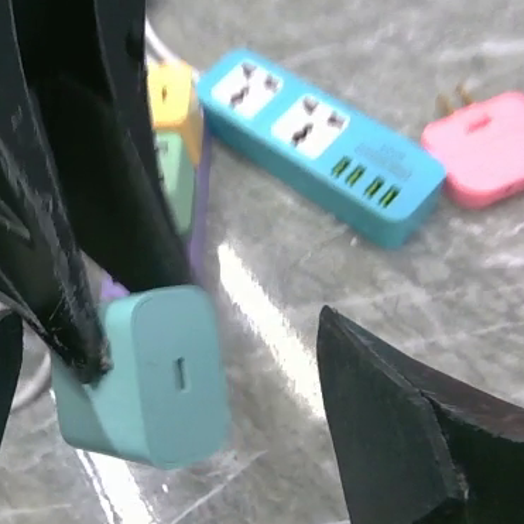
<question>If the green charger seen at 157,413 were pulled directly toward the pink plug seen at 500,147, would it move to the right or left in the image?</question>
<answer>Right</answer>
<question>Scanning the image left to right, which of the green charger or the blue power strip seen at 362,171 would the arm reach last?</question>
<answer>The blue power strip</answer>
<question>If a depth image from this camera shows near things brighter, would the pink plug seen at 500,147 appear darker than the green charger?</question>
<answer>Yes</answer>
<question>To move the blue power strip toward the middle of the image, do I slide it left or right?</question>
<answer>Left</answer>
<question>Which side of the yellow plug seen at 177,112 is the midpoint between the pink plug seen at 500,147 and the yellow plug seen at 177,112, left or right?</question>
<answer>Right</answer>
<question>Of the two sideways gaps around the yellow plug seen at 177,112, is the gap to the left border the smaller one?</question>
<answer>Yes</answer>
